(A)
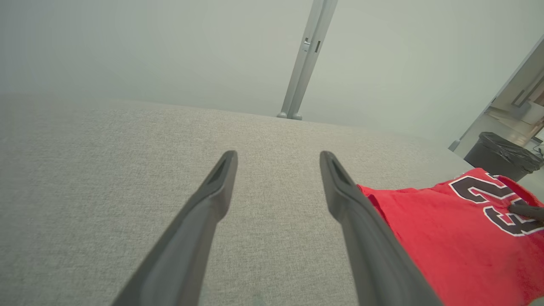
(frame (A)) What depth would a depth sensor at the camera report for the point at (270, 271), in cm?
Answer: roughly 18.2 cm
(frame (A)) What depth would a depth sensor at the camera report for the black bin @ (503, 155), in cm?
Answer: roughly 90.4 cm
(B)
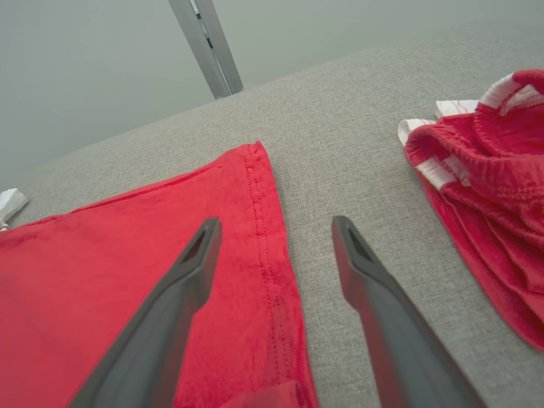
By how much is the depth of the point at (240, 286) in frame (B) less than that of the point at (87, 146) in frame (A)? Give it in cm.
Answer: 8.7 cm
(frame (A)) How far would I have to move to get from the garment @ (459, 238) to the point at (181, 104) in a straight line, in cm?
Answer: roughly 71.8 cm
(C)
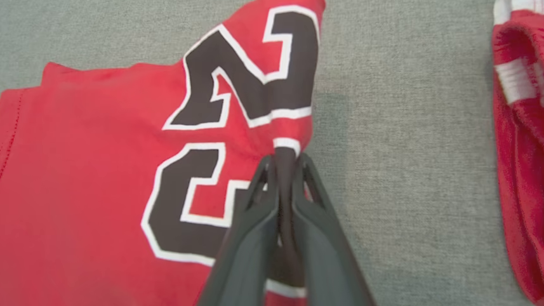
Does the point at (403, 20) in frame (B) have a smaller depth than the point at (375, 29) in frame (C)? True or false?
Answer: false
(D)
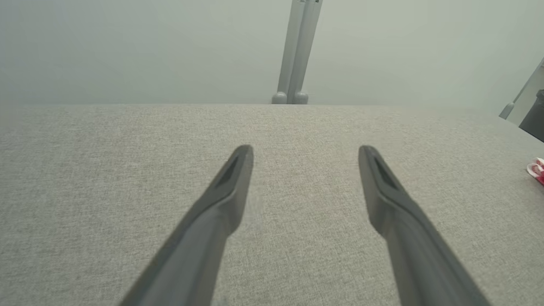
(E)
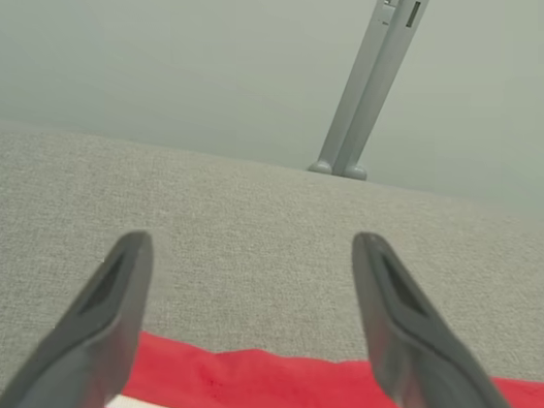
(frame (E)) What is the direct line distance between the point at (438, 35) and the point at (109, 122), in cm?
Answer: roughly 49.2 cm
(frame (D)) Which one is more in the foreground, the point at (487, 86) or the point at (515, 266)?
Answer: the point at (515, 266)
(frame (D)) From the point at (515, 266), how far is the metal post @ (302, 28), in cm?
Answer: roughly 58.2 cm
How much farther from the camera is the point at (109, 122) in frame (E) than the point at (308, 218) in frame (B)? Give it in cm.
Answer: 53.2 cm
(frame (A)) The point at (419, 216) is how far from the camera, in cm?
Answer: roughly 25.9 cm
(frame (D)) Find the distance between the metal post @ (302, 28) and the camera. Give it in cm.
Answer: roughly 60.9 cm
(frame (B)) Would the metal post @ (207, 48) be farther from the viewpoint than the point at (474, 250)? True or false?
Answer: true
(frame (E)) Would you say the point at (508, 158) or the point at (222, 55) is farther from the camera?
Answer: the point at (508, 158)
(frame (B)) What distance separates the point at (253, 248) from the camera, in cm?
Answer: roughly 16.7 cm
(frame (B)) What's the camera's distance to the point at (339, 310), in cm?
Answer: roughly 14.2 cm
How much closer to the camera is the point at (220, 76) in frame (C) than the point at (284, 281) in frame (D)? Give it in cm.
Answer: 5.3 cm
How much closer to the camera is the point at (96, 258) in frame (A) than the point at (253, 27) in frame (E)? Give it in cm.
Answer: 52.9 cm
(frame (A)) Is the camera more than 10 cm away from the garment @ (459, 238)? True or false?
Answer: true
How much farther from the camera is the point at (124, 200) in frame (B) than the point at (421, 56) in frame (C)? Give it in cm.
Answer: 6.9 cm
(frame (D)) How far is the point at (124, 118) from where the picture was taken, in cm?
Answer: roughly 30.5 cm
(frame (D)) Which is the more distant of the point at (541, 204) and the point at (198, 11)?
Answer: the point at (198, 11)
